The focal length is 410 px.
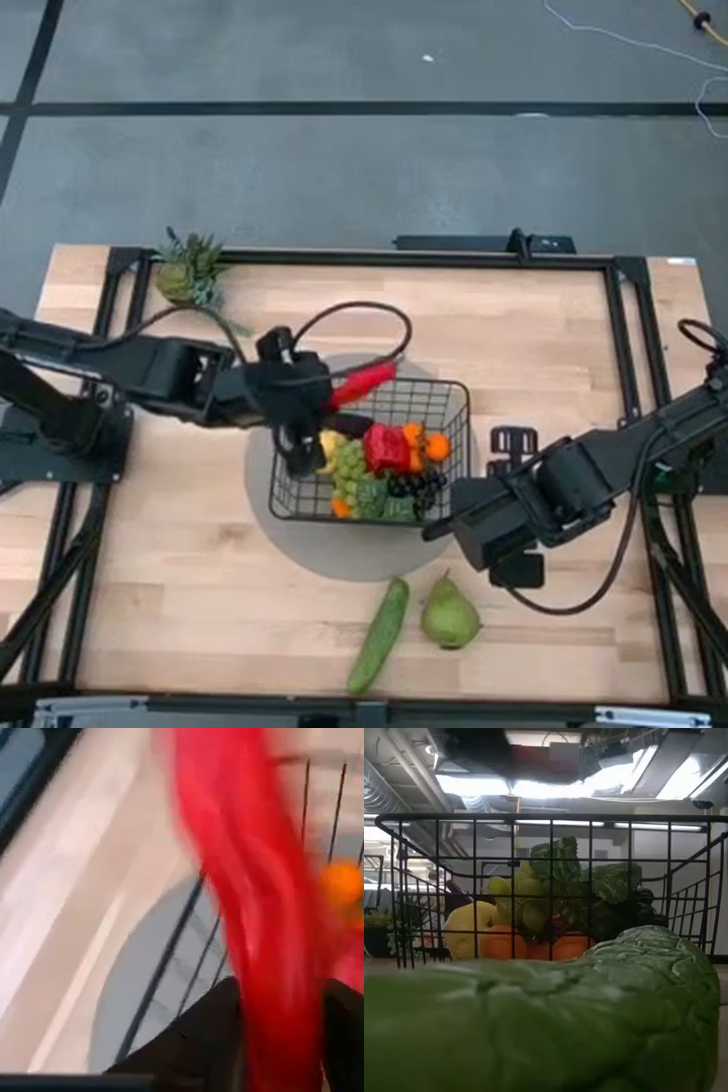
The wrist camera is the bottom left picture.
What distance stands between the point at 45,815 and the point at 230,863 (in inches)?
18.56

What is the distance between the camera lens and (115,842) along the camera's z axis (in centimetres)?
48.2

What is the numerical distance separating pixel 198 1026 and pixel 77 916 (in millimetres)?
383

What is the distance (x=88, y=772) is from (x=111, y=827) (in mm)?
104

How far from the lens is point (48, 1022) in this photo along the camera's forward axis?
0.39 meters

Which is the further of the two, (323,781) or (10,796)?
(10,796)

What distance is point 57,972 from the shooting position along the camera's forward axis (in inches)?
16.32

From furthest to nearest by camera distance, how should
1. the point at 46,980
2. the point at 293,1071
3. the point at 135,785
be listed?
the point at 135,785 → the point at 46,980 → the point at 293,1071

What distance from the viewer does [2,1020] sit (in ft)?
1.32

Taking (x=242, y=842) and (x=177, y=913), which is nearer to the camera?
(x=242, y=842)

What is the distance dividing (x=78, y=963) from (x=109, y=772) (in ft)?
0.85

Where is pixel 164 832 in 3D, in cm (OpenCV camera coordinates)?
(-1.8, -8.7, 47.4)

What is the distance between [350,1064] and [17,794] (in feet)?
1.78

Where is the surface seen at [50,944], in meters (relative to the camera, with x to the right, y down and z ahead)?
(-0.128, 0.035, 0.433)

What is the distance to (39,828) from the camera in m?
0.52

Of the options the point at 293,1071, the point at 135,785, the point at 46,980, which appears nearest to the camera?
the point at 293,1071

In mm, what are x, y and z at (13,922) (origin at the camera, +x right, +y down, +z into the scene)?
(-172, 14, 457)

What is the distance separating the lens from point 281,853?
99 millimetres

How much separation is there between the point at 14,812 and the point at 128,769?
0.473 ft

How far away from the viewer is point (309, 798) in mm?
450

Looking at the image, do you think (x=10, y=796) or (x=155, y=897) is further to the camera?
(x=10, y=796)

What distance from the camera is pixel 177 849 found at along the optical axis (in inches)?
18.00

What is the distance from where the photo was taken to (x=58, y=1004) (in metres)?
0.40
